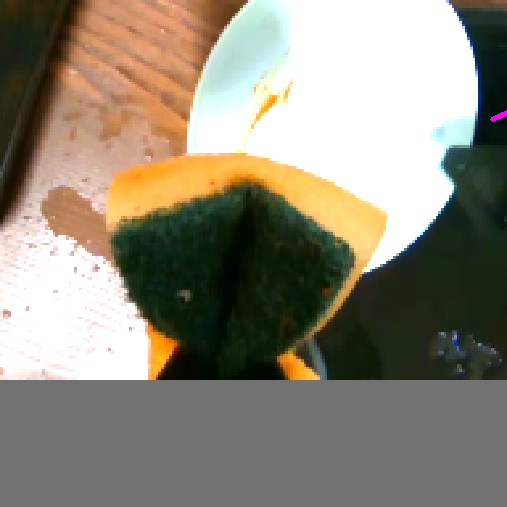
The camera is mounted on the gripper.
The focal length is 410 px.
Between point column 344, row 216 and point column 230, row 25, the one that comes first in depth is point column 344, row 216.
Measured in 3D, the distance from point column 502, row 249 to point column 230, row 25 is 17.9cm.
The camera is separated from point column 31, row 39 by 23.3cm.
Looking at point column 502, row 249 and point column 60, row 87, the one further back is point column 60, row 87.
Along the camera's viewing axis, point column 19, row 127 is 23.6cm out.
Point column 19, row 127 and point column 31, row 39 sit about 5.2cm from each other.
